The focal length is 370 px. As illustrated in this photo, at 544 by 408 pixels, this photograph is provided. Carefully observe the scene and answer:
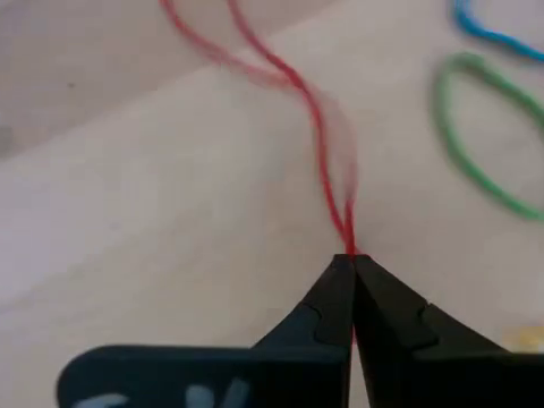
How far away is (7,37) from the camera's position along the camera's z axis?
138mm

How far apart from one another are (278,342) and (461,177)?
108mm

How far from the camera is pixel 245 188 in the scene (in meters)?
0.138

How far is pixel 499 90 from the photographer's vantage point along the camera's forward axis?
129mm

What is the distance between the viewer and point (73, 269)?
14.4cm

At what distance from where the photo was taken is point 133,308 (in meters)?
0.144

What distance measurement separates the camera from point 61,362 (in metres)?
0.147

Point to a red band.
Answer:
(320,129)

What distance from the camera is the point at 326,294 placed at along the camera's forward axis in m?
0.077

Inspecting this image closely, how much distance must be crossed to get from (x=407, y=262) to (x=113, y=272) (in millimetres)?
111

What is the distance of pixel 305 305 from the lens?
72 millimetres

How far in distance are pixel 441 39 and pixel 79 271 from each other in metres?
0.160

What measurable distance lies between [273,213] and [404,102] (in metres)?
0.064

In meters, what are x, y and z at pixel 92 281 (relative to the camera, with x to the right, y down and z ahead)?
(-0.067, 0.029, 0.144)

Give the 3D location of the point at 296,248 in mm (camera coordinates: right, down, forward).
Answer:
(10, 17, 139)
